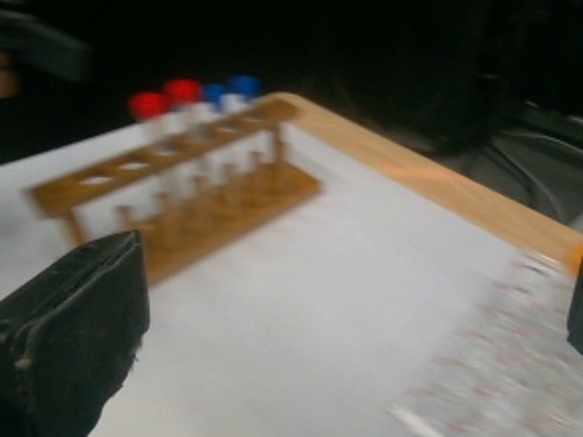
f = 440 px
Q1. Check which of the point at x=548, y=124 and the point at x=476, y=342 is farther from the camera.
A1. the point at x=548, y=124

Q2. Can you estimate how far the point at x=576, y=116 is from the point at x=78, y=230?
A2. 219.4 centimetres

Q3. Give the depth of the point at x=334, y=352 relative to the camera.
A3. 30.6 centimetres

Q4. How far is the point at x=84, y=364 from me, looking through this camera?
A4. 6.9 centimetres

